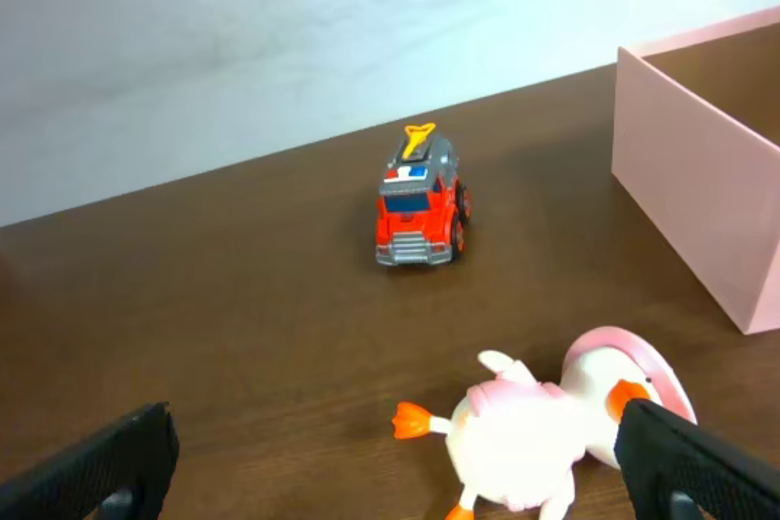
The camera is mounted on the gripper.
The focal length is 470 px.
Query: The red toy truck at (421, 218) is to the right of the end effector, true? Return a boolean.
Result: true
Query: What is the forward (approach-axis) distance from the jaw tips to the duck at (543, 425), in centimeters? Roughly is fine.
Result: 7
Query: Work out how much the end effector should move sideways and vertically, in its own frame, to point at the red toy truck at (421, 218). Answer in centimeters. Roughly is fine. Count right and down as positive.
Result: [+1, +5]
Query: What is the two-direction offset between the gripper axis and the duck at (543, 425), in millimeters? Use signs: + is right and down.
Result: [+60, +73]
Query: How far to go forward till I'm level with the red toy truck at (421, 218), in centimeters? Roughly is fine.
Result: 24
